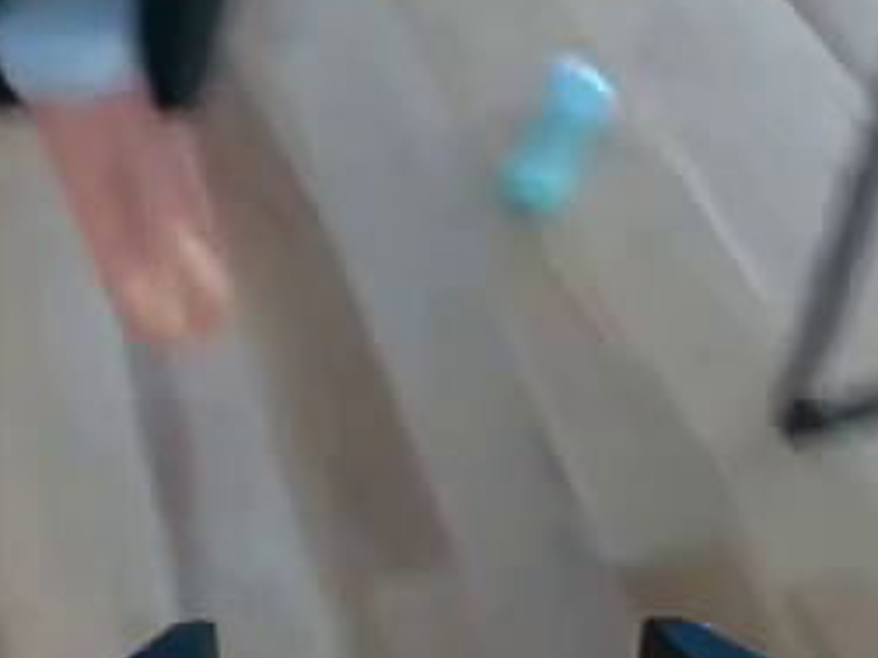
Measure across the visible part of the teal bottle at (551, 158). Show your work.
True size ~ 6.5 cm
Edge pixels: (525, 213), (595, 68)
Apparent size = sqrt((595 - 525)**2 + (213 - 68)**2) = 161 px
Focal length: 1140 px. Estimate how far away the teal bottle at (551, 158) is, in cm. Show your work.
Distance = focal length * true size / apparent size = 1140 * 6.5 / 161 = 46.0 cm
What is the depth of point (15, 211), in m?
0.47
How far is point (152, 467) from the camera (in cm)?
38.7
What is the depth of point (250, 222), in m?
0.45
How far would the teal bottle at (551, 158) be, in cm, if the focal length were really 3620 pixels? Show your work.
Distance = focal length * true size / apparent size = 3620 * 6.5 / 161 = 146.1 cm
